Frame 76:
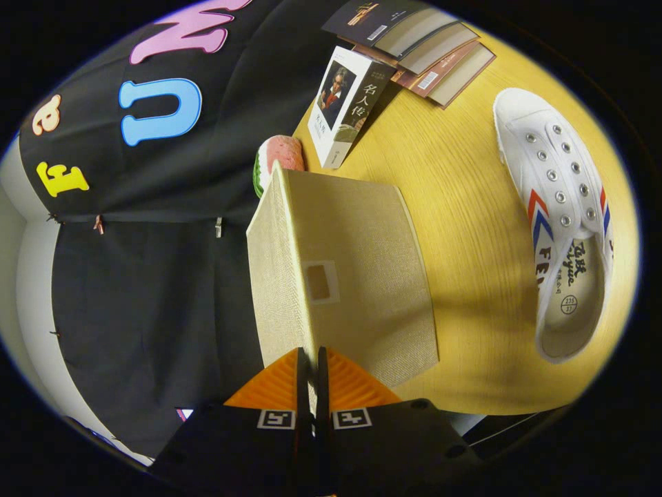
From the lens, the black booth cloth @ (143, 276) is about 82.2 centimetres away.
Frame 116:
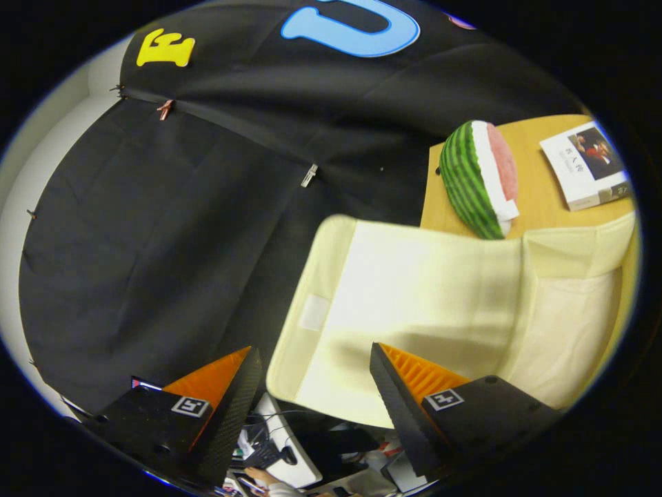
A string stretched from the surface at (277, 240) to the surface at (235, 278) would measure 21.1 centimetres.
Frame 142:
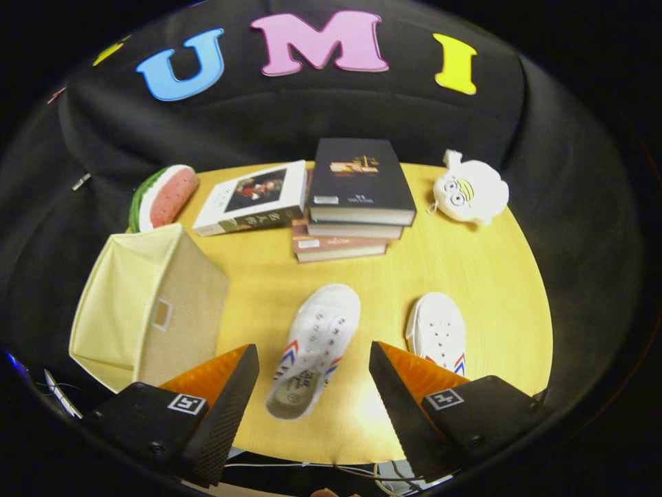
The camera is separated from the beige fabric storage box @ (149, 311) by 18.3 centimetres.
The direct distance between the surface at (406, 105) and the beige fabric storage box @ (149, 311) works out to 84.9 centimetres.
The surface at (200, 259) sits 30.3 centimetres from the camera.
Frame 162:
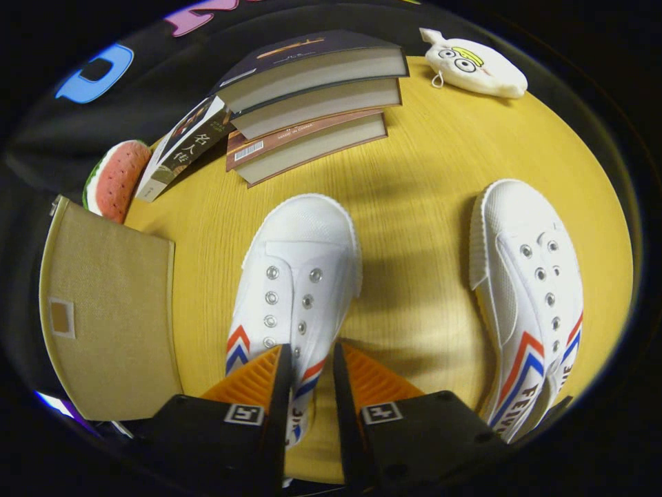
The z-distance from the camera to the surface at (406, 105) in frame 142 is 56.1 centimetres.
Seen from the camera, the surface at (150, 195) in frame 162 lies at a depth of 31.0 centimetres.
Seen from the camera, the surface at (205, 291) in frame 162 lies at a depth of 22.0 centimetres.
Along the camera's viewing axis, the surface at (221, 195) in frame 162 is 26.3 centimetres out.
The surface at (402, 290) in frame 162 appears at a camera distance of 16.4 centimetres.
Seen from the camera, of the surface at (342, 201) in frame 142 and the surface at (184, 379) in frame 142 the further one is the surface at (342, 201) in frame 142.
